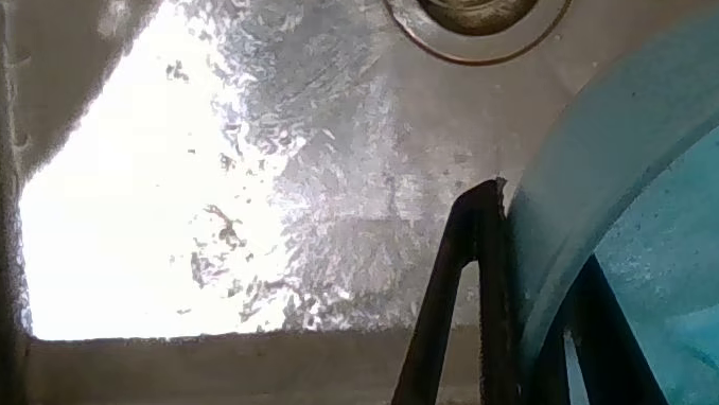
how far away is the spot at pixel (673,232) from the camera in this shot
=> 6.1 inches
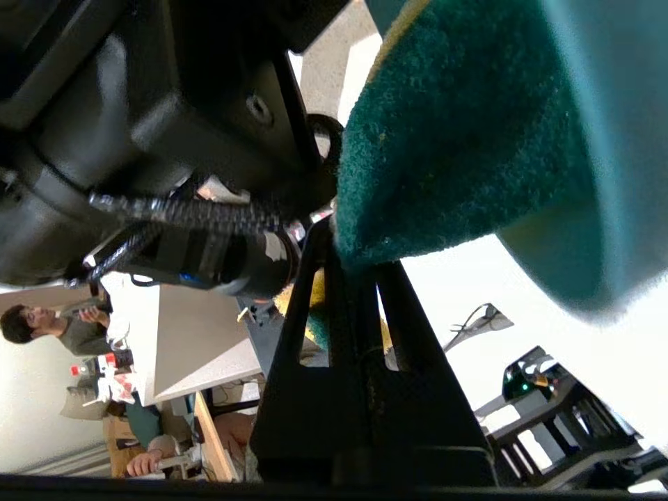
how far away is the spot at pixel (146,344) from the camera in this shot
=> 58.4 inches
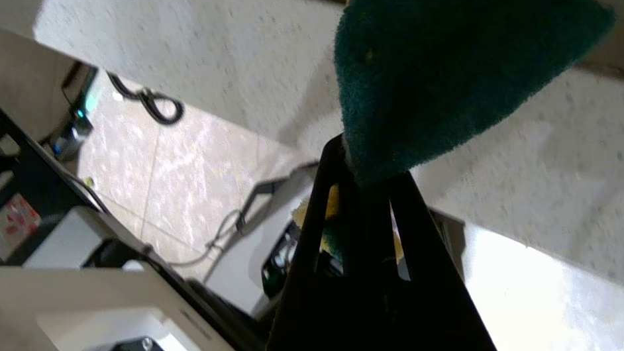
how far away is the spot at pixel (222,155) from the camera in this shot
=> 56.1 inches
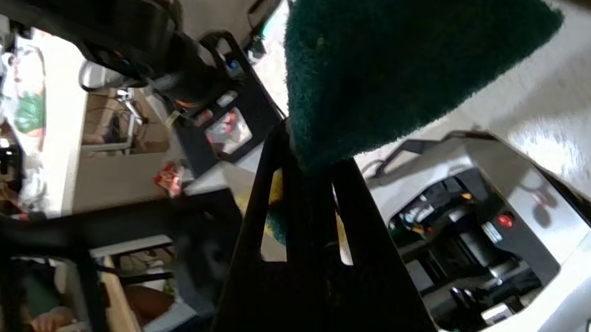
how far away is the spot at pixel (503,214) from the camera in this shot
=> 38.3 inches
